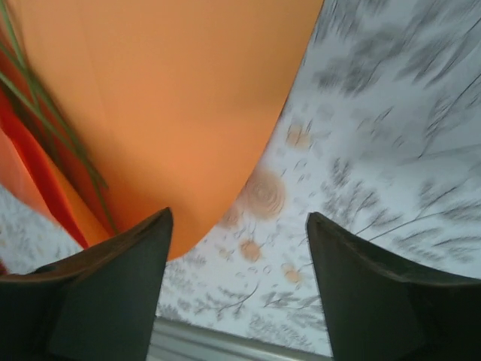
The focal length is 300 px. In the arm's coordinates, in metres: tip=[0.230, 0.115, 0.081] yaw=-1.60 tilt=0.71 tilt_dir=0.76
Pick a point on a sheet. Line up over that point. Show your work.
Sheet: at (373, 148)
Where the gripper would land: (286, 179)
Offset right in the picture ~ 0.049 m
Offset up in the picture ~ 0.029 m
Picture right, in the arm's axes = (cos(yaw), sin(yaw)) = (cos(-1.60), sin(-1.60)) = (-0.029, -1.000)
Picture up, in the arm's axes = (-sin(yaw), cos(yaw)) = (1.000, -0.029)
Move = offset right * picture right + offset up * picture up = 0.049 * (-0.029, -1.000) + 0.029 * (1.000, -0.029) = (0.028, -0.050) m
Goal = tip + move = (0.230, 0.115) + (0.028, -0.050) = (0.258, 0.065) m
Length of the move = sqrt(0.028**2 + (-0.050)**2) = 0.057 m
Lined up already (within 0.02 m)? 0.057 >= 0.02, so no
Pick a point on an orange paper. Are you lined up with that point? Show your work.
Orange paper: at (170, 88)
Where the gripper would land: (286, 179)
Offset right in the picture ~ -0.094 m
Offset up in the picture ~ 0.054 m
Picture right, in the arm's axes = (cos(yaw), sin(yaw)) = (cos(-1.60), sin(-1.60)) = (-0.029, -1.000)
Picture up, in the arm's axes = (-sin(yaw), cos(yaw)) = (1.000, -0.029)
Move = offset right * picture right + offset up * picture up = -0.094 * (-0.029, -1.000) + 0.054 * (1.000, -0.029) = (0.057, 0.092) m
Goal = tip + move = (0.230, 0.115) + (0.057, 0.092) = (0.287, 0.207) m
Length of the move = sqrt(0.057**2 + 0.092**2) = 0.108 m
Lined up (within 0.02 m)? 0.108 >= 0.02, so no
